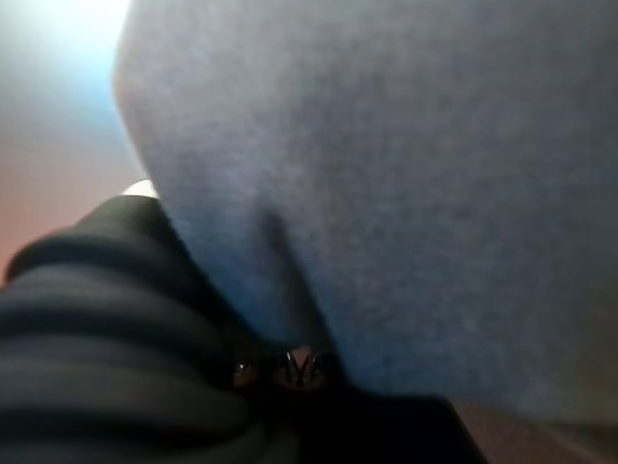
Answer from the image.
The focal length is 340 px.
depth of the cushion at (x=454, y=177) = 5 centimetres
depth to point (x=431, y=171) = 5 centimetres
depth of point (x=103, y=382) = 4 centimetres
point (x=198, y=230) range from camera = 6 centimetres
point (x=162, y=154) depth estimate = 6 centimetres
